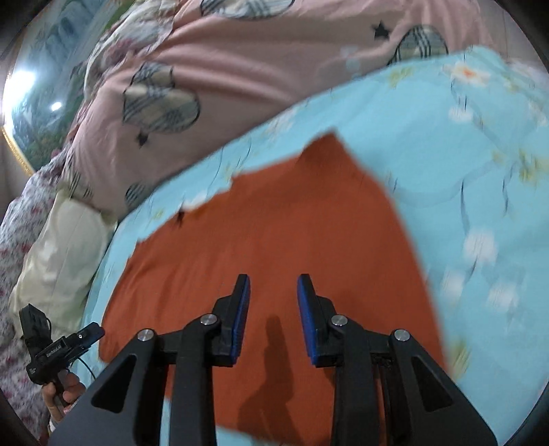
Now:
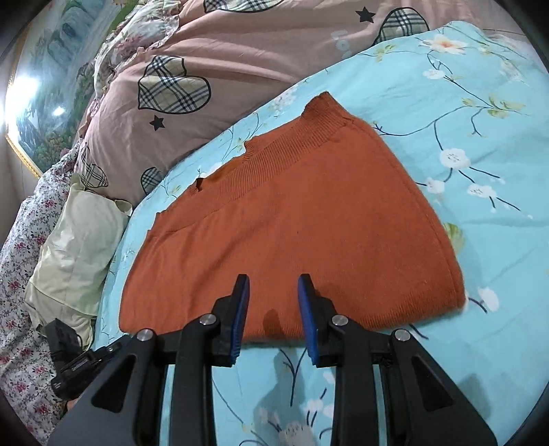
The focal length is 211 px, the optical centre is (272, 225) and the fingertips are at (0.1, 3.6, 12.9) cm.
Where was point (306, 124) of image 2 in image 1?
[304, 166]
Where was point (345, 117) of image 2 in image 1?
[352, 162]
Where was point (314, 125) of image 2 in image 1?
[314, 168]
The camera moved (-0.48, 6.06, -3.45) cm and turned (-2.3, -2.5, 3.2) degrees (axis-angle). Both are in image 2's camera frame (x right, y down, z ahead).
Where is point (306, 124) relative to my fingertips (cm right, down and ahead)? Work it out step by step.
Same point in image 1: (304, 166)
Lens distortion: too large to triangulate
Depth ≈ 24.5 cm
Right of the camera ≈ 4.3 cm
Down from the camera ≈ -13.0 cm
Offset = (right, down, depth) - fingertips = (4.3, -13.0, 24.5) - (0.1, 3.6, 12.9) = (4.2, -16.6, 11.6) cm
Between the fingers? no
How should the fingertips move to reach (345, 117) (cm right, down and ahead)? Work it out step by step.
Same point in image 1: (352, 162)
Lens distortion: too large to triangulate
Depth ≈ 21.3 cm
Right of the camera ≈ 8.5 cm
Down from the camera ≈ -12.7 cm
Offset = (right, down, depth) - fingertips = (8.5, -12.7, 21.3) - (0.1, 3.6, 12.9) = (8.4, -16.3, 8.4) cm
Between the fingers? no
